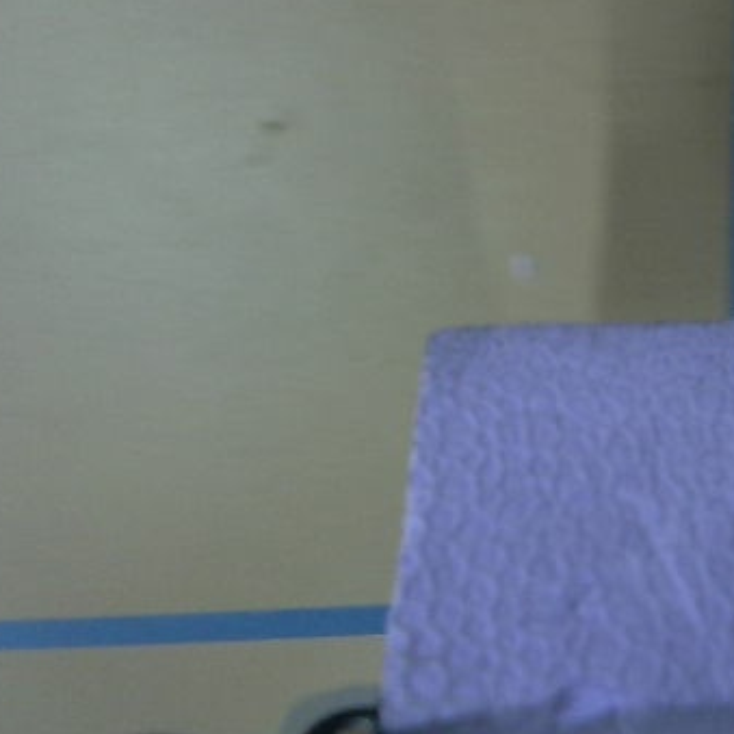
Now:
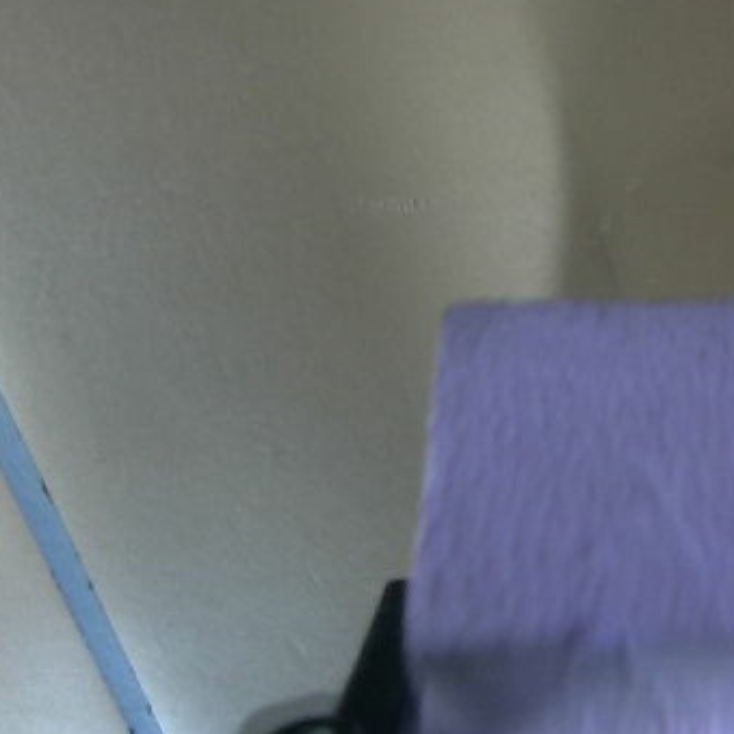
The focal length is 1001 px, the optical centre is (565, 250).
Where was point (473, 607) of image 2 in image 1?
moved
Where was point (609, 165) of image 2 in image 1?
out of view
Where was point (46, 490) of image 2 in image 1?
out of view
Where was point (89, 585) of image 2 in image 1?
out of view
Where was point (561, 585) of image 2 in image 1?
moved
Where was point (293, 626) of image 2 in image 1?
out of view
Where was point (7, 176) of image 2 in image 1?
out of view
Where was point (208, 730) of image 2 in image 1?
out of view
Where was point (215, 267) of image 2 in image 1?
out of view
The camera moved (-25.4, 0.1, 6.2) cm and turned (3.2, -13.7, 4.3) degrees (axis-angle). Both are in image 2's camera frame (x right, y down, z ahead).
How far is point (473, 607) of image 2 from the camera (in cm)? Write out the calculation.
Same point in image 1: it moved, so can't triangulate
Depth ≈ 11.2 cm
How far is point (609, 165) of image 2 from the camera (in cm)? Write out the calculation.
Same point in image 1: out of view, so can't triangulate
Depth ≈ 17.9 cm
